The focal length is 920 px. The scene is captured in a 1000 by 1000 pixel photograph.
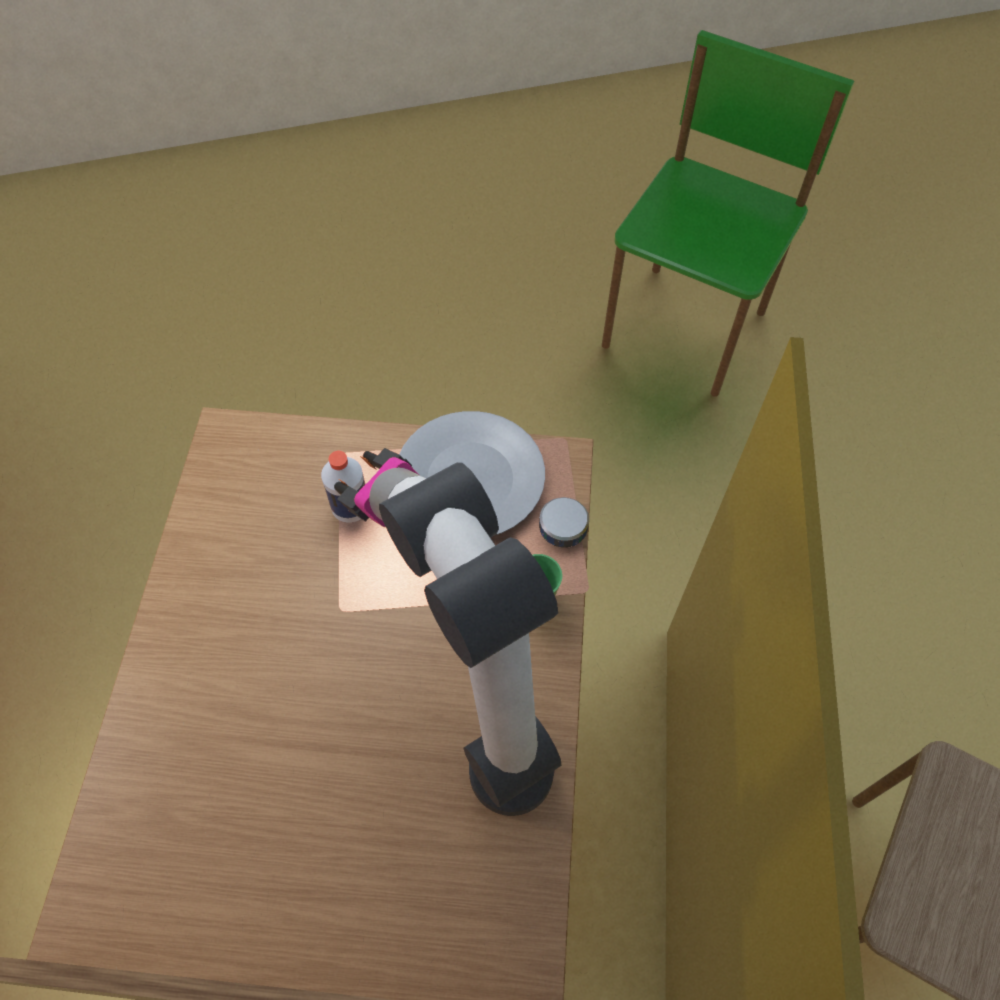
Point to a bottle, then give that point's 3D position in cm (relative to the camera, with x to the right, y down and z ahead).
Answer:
(348, 475), at (-24.8, -4.0, 151.3)

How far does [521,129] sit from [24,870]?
2.899 metres

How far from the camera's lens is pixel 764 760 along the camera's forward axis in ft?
4.519

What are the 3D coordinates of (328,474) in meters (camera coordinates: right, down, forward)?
(-0.282, -0.042, 1.516)

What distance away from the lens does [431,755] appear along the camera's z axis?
140.6cm

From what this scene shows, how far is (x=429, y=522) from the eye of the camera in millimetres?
1022

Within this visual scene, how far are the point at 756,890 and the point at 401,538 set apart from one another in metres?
0.790

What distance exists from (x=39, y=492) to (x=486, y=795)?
76.07 inches

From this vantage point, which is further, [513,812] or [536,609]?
[513,812]

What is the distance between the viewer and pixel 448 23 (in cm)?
332.0

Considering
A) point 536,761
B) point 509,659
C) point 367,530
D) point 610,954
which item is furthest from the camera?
point 610,954

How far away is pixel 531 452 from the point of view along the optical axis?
1.664m

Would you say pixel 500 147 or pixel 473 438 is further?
pixel 500 147

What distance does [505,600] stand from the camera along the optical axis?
36.14 inches

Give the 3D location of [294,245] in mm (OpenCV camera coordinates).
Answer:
(-710, -880, 3190)

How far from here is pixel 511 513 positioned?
1605 millimetres

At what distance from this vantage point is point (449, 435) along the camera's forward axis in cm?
169.3

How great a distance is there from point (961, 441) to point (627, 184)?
4.784 ft
